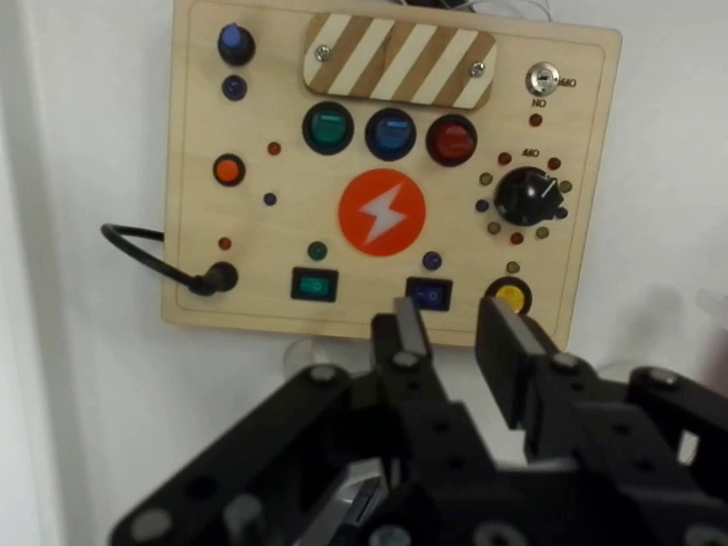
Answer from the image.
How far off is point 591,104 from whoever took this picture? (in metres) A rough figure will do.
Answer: 0.25 m
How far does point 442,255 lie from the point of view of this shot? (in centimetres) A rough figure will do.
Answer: 26 cm
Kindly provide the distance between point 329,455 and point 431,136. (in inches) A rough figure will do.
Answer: 7 in
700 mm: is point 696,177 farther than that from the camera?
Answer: No
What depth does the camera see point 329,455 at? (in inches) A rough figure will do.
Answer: 5 in
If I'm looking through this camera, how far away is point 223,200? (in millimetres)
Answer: 246 mm
